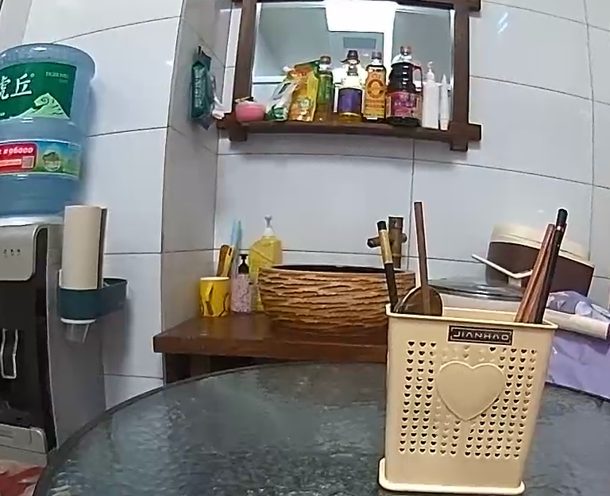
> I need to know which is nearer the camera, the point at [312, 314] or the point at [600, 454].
The point at [600, 454].
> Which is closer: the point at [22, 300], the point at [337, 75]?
The point at [22, 300].
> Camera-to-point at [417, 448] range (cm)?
Roughly 37.7 cm.
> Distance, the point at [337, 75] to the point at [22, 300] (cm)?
Roughly 104.8 cm.
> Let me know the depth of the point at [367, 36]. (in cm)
Roughly 146.8 cm.
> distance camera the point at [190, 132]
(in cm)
Roughly 125.7 cm.
